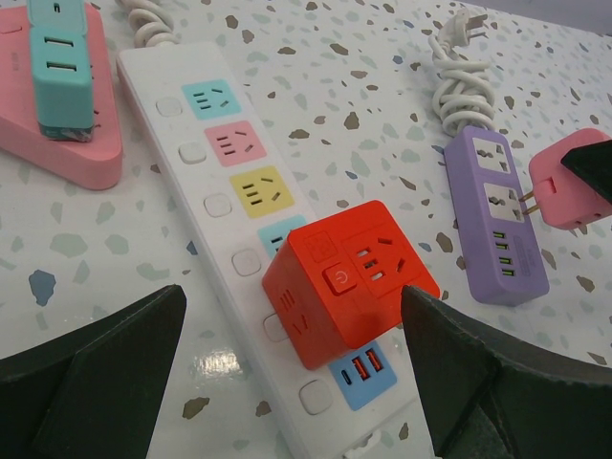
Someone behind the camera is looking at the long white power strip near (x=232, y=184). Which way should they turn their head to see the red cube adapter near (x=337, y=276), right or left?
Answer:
right
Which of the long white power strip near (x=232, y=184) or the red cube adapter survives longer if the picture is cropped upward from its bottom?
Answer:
the long white power strip
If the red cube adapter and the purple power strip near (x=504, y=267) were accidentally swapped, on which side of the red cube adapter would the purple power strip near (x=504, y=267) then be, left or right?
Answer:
left
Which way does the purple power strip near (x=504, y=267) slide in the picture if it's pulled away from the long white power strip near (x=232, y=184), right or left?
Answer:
right
